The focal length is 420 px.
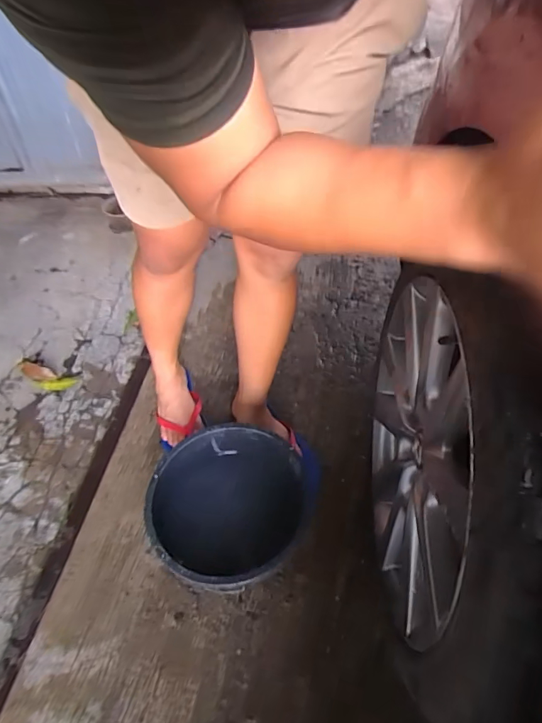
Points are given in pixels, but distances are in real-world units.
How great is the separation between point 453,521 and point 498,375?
16.5 centimetres

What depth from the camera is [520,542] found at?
0.32 meters

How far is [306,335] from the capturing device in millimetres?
1158

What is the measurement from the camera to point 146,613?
79.4cm

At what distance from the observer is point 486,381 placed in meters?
0.37

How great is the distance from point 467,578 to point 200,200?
15.62 inches

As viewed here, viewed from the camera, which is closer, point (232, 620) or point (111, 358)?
point (232, 620)

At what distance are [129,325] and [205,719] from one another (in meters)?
0.97

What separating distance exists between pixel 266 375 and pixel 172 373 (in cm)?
25.2

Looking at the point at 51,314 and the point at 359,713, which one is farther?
the point at 51,314

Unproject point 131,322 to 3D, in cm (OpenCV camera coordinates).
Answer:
(-43.0, -11.9, 129.8)

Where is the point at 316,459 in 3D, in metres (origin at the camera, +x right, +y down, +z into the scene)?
(0.103, 0.220, 0.952)

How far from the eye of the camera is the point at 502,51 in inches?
18.01

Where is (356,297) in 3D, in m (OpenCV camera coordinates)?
(0.248, -0.188, 1.232)

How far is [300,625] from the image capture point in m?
0.77

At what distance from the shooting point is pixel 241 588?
2.069ft

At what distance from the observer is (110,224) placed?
165.2 cm

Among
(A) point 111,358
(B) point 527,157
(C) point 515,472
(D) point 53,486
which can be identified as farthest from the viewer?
(A) point 111,358

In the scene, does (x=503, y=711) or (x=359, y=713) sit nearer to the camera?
(x=503, y=711)

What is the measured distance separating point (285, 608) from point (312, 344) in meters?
0.62

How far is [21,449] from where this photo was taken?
41.90 inches

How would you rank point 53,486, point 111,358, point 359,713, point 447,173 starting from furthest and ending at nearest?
point 111,358, point 53,486, point 359,713, point 447,173

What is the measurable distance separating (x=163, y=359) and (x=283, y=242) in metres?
0.70
